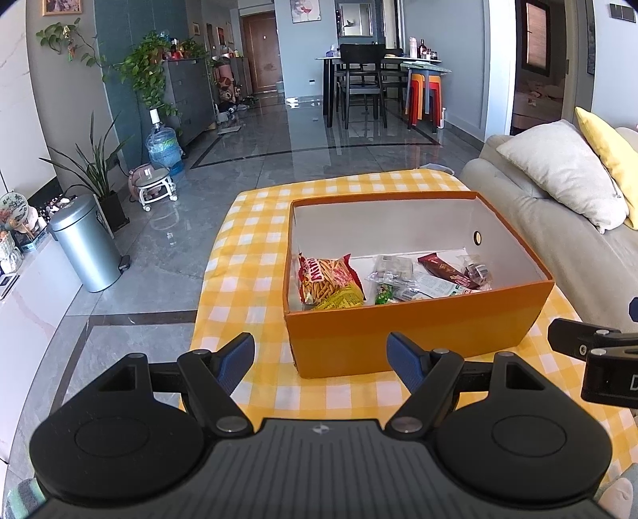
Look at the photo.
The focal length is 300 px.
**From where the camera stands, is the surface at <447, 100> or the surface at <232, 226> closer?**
The surface at <232, 226>

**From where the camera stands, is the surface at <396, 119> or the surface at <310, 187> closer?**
The surface at <310, 187>

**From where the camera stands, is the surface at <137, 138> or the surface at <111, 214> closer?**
The surface at <111, 214>

